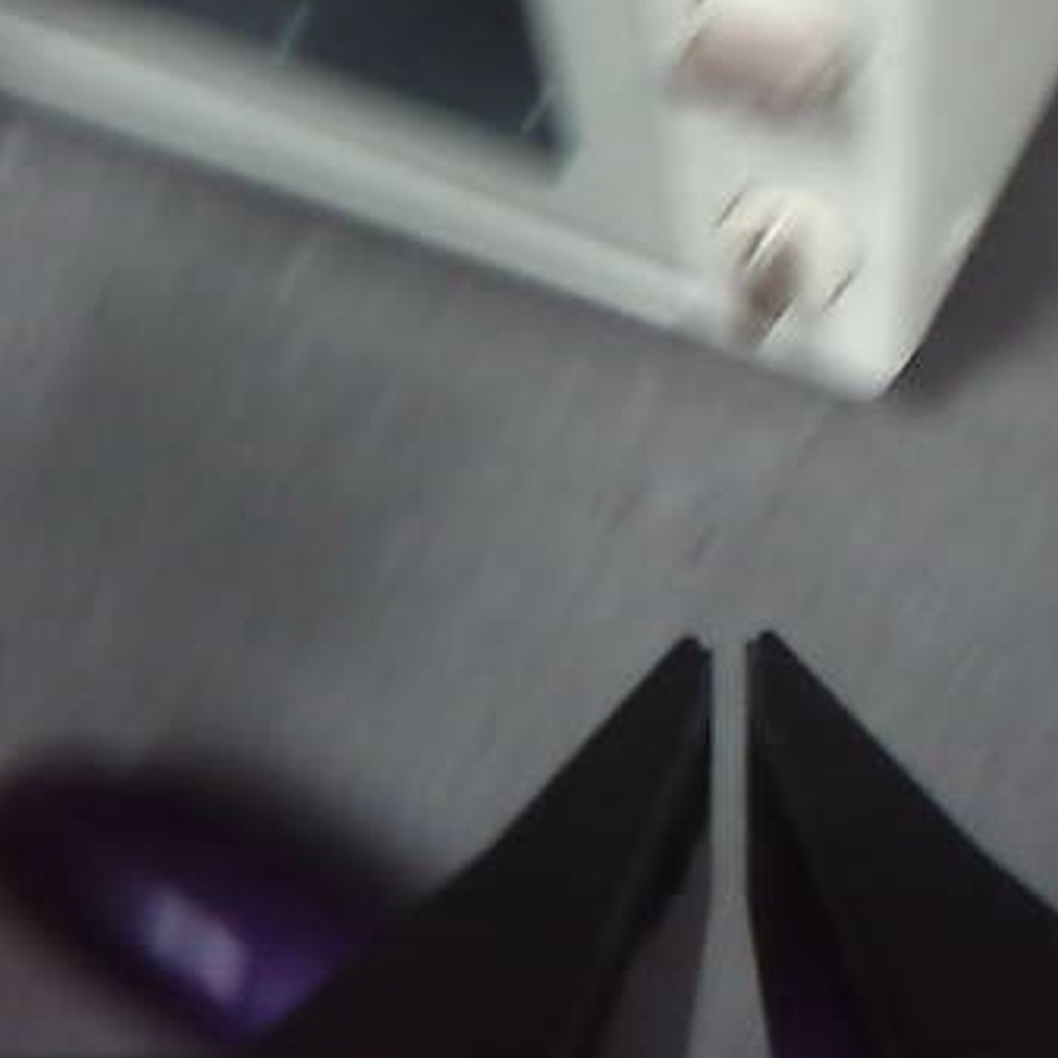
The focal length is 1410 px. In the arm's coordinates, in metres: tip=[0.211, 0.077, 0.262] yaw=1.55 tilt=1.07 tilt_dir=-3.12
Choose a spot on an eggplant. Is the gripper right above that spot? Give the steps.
Eggplant: at (164, 908)
Where the gripper would land: below the picture
Offset right in the picture ≈ -0.139 m
Offset up in the picture ≈ 0.049 m
Picture right, in the arm's axes = (cos(yaw), sin(yaw)) = (cos(1.55), sin(1.55)) = (0.021, 1.000)
Picture up, in the arm's axes = (-sin(yaw), cos(yaw)) = (-1.000, 0.021)
Move = offset right · picture right + offset up · picture up = -0.139 · (0.021, 1.000) + 0.049 · (-1.000, 0.021) = (-0.052, -0.138) m
Goal = tip + move = (0.211, 0.077) + (-0.052, -0.138) = (0.159, -0.061) m
Length of the move = √((-0.052)² + (-0.138)²) = 0.147 m
Lined up (within 0.02 m)? 0.147 ≥ 0.02, so no
